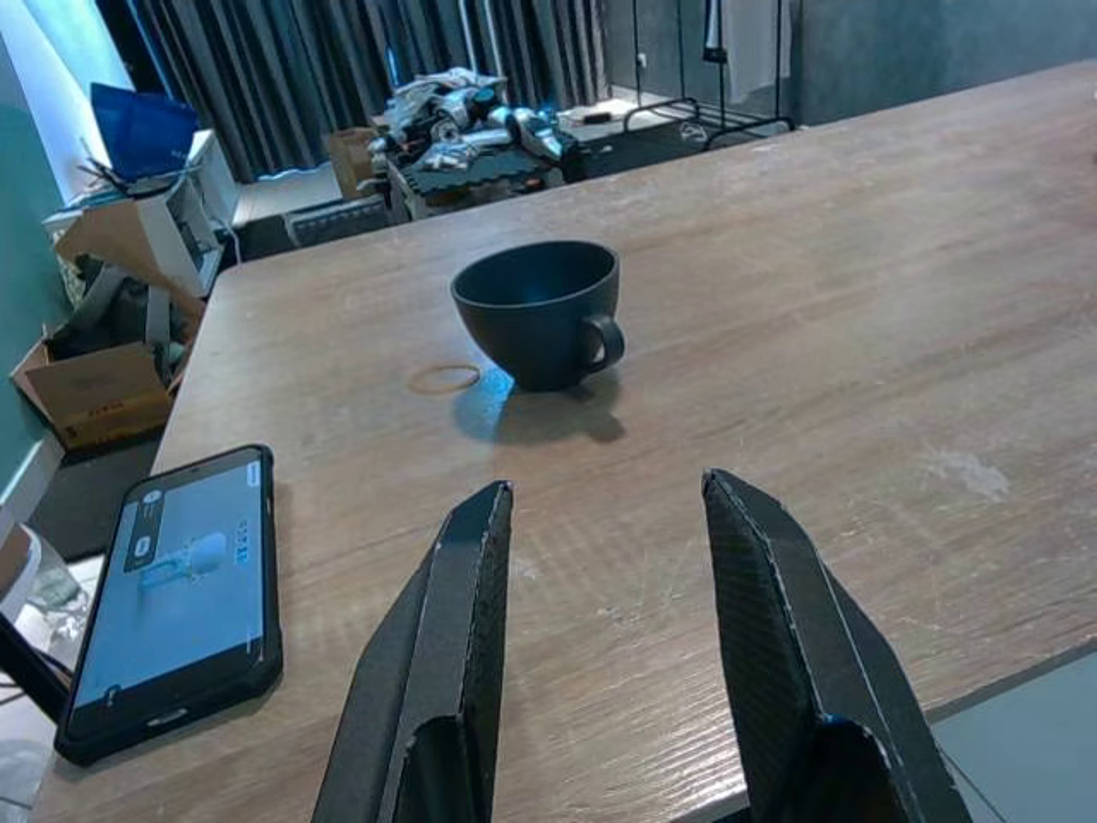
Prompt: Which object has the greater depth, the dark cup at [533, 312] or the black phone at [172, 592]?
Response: The dark cup

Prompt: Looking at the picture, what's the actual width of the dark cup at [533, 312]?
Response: 3 in

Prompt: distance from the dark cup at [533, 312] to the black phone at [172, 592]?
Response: 8 in

